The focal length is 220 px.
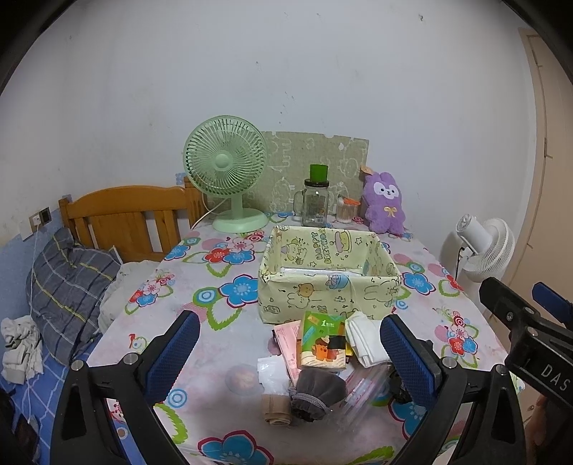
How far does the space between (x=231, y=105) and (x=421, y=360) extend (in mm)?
770

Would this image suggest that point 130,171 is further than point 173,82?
Yes

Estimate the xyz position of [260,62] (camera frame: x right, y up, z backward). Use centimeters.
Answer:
(-9.3, 60.6, -51.4)

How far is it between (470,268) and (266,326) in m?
0.806

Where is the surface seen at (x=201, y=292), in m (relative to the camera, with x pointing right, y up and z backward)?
(-0.158, -0.077, -0.373)

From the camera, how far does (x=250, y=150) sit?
0.473m

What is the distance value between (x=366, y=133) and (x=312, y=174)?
0.266m

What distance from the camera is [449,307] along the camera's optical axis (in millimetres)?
336

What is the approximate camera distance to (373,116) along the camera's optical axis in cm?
59.7

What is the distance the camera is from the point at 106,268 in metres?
0.674

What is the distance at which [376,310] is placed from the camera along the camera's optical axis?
0.954ft

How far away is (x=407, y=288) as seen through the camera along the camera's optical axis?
394 millimetres

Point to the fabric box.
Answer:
(328, 274)

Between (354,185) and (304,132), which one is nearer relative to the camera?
(304,132)

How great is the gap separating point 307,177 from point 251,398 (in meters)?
0.656

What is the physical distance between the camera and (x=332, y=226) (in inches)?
26.19

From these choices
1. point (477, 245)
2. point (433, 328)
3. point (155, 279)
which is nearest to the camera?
point (433, 328)

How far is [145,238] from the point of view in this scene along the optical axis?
790 mm
